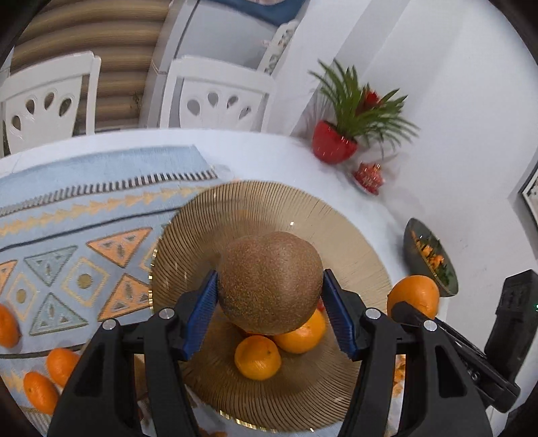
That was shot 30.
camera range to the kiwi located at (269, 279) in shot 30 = 9 cm
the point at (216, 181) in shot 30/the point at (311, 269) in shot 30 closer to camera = the point at (311, 269) in shot 30
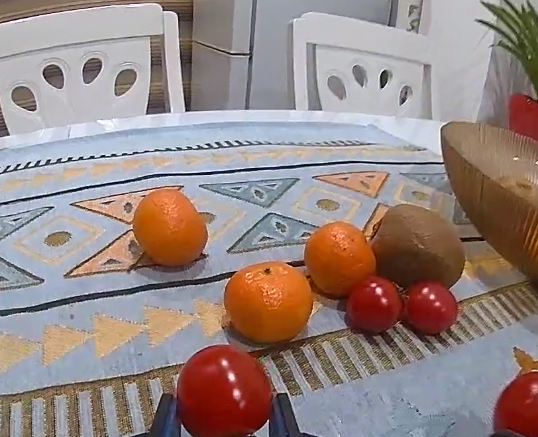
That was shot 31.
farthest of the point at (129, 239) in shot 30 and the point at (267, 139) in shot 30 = the point at (267, 139) in shot 30
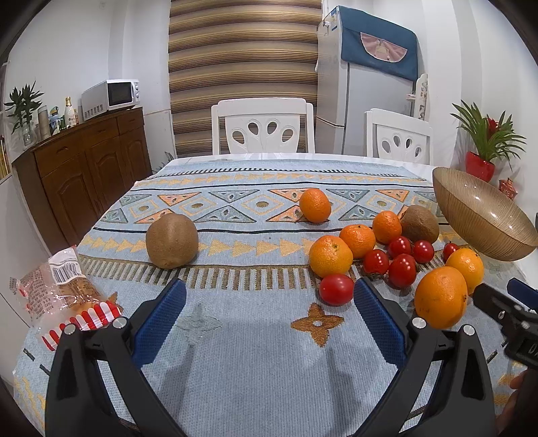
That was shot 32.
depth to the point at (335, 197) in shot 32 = 33 cm
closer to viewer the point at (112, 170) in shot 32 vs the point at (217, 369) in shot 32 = the point at (217, 369) in shot 32
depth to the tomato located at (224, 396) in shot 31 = 10 cm
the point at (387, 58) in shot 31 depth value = 78 cm
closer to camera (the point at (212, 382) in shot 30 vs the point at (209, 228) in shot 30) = the point at (212, 382) in shot 30
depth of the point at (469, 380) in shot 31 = 18 cm
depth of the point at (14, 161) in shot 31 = 36 cm
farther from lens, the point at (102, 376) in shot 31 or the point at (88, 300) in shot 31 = the point at (88, 300) in shot 31
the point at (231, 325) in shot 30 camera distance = 19 cm
